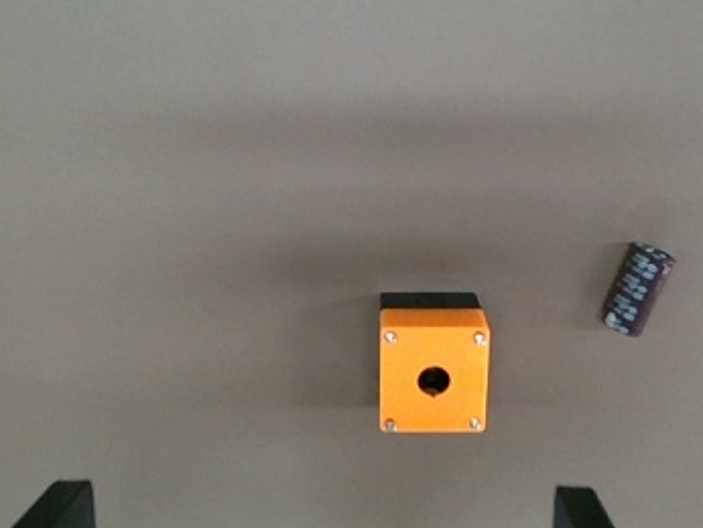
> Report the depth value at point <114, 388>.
It's about 24.0 in away.
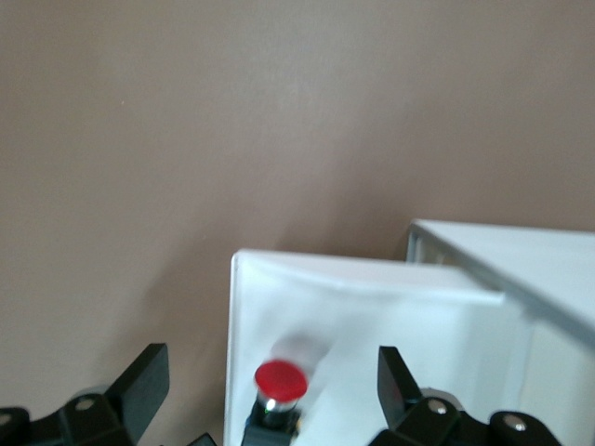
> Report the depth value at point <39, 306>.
It's about 16.9 in away.
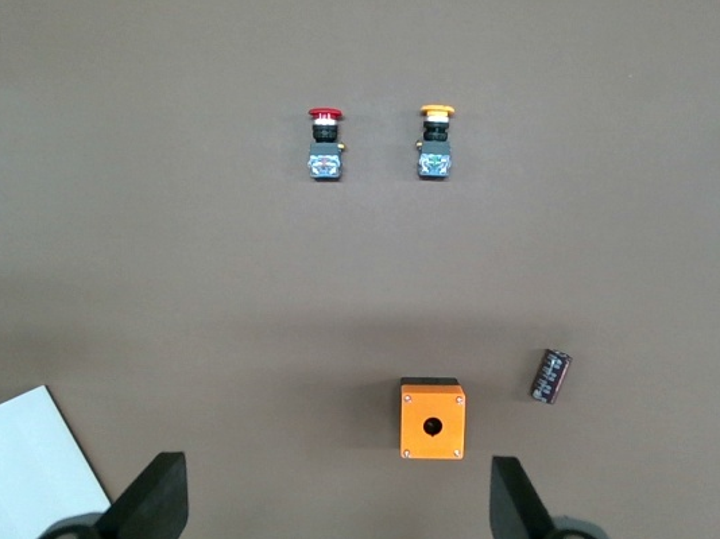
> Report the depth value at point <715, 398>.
It's about 25.0 in away.
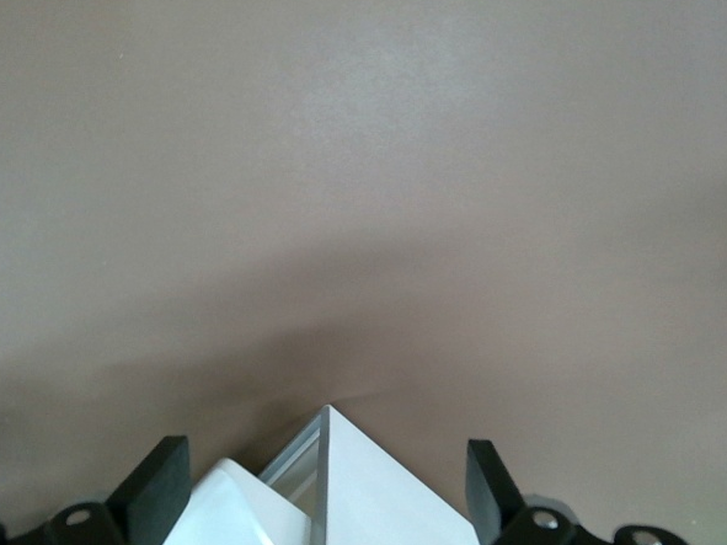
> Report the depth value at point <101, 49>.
It's about 14.5 in away.
